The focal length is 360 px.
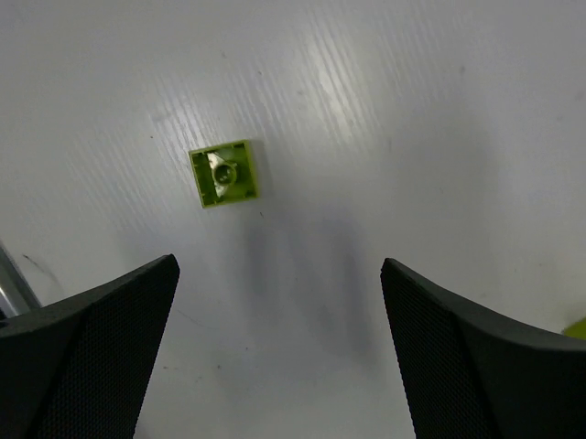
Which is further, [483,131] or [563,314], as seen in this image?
[563,314]

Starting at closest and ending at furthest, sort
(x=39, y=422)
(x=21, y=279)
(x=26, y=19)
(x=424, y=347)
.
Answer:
(x=39, y=422) → (x=424, y=347) → (x=26, y=19) → (x=21, y=279)

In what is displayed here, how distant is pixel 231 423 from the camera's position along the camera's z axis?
0.251 metres

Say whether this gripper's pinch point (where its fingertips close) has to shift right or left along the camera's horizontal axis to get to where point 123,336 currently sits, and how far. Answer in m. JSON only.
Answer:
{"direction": "left", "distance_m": 0.044}

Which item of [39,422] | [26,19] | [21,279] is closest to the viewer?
[39,422]

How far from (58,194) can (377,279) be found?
0.202 metres

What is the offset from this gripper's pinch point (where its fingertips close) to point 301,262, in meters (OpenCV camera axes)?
(0.012, 0.008, 0.073)

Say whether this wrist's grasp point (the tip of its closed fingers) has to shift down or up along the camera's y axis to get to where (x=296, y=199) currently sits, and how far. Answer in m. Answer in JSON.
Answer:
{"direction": "up", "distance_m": 0.031}

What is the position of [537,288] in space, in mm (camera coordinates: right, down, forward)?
(156, 43, 226)

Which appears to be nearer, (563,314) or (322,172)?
(322,172)

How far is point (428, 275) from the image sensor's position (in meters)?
0.224

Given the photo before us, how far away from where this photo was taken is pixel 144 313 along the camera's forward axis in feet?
0.393

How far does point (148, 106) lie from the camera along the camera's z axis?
0.661 feet

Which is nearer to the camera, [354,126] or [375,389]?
[354,126]

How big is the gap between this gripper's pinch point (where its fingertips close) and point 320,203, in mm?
74

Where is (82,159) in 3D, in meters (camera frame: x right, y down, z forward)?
(-0.123, -0.037, 0.209)

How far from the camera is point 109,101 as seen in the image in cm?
20.1

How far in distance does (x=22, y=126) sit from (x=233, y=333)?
176 mm

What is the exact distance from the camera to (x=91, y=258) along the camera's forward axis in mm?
223

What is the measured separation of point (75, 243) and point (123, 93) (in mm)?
97

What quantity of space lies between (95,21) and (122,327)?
0.571 ft

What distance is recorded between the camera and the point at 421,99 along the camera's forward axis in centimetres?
20.0

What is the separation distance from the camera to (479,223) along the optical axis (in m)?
0.216

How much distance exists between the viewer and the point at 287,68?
0.197 m

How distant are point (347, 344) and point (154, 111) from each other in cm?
18.7

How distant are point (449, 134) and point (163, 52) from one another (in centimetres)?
16.7

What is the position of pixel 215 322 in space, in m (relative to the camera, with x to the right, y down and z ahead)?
(-0.049, 0.065, 0.232)
